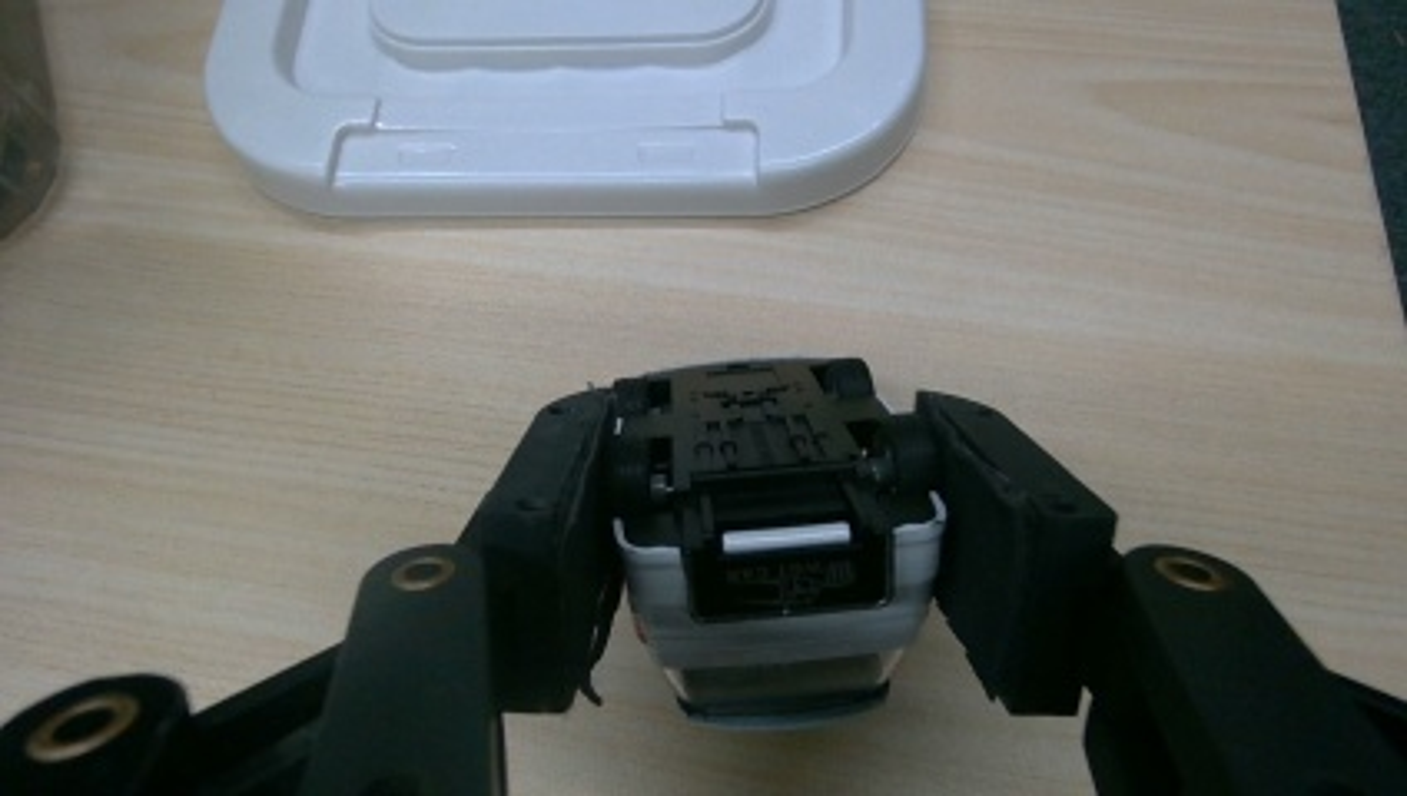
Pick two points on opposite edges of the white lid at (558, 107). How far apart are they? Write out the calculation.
Actual size ≈ 15.8 cm
Edge pixels: (210, 107), (914, 107)
Size in pixels = 914 − 210 = 704 px
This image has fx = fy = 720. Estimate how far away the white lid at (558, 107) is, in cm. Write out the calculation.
Distance = focal length × actual size / size in pixels = 720 × 15.8 / 704 = 16.2 cm
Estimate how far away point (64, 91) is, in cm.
18.3
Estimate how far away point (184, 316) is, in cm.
15.9
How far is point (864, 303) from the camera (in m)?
0.152
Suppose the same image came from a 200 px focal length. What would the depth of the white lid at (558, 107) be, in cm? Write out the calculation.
Distance = focal length × actual size / size in pixels = 200 × 15.8 / 704 = 4.5 cm
